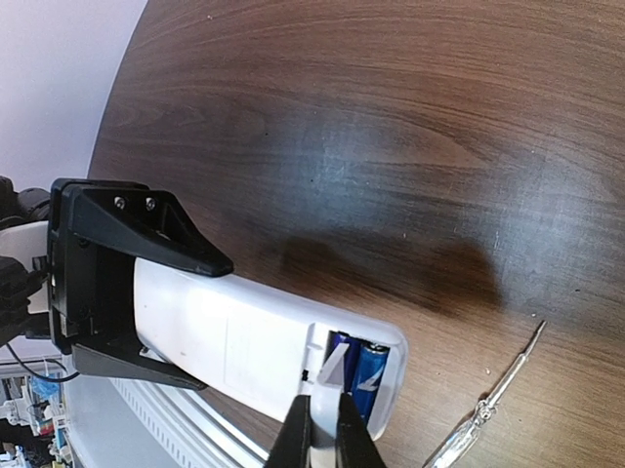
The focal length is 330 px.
Question: Let me know how far beyond the cover at (331, 375) point (450, 239) sits along the viewing direction.
Answer: 10.0 cm

Question: What is the true 3D distance from point (503, 292) to the cover at (331, 375)?
Answer: 13.0 cm

Question: What's the z-distance of the batteries at (363, 375) from the camera?
Answer: 10.4 cm

Question: what depth is the remote at (235, 341) at
Answer: 12.1 cm

Question: Point (481, 188) — depth?
Answer: 17.7 cm

Question: Which is closest to the camera between point (279, 365) and point (448, 332)?
Answer: Point (279, 365)

